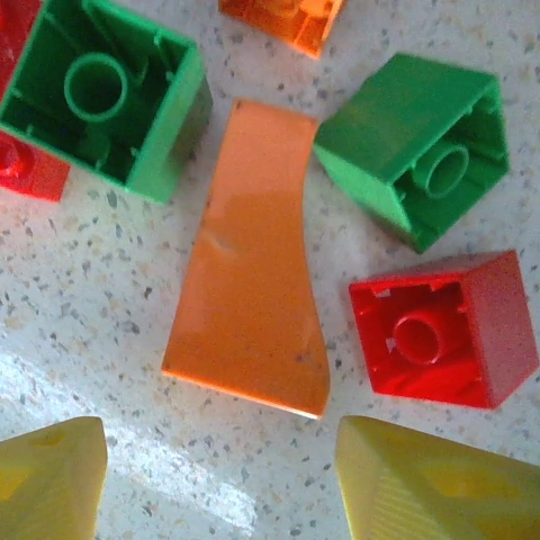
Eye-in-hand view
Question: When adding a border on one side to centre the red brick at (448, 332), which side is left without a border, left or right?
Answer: left

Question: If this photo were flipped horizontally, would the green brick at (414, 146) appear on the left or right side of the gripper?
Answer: left

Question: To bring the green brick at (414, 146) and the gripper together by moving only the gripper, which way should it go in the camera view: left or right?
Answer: right

